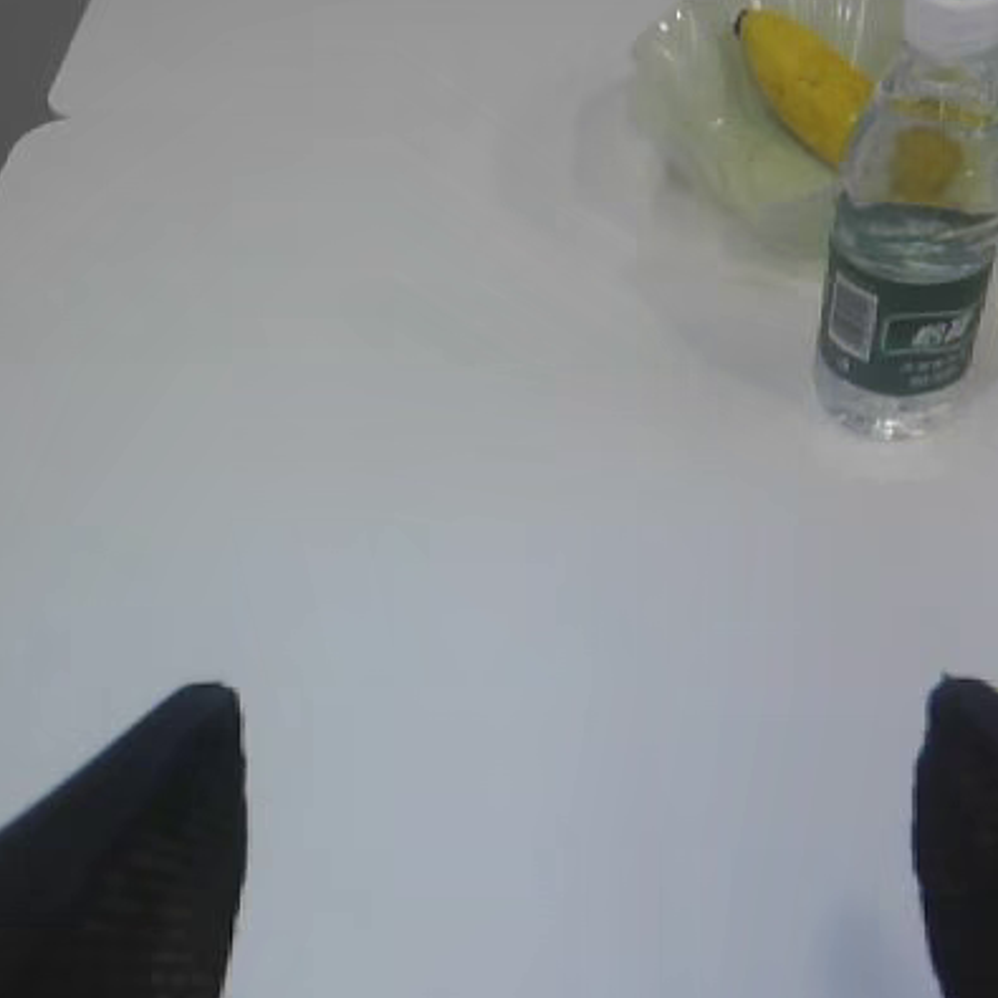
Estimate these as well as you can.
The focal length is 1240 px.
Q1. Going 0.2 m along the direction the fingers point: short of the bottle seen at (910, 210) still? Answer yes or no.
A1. Yes

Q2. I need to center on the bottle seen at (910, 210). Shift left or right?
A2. Going by the photo, right.

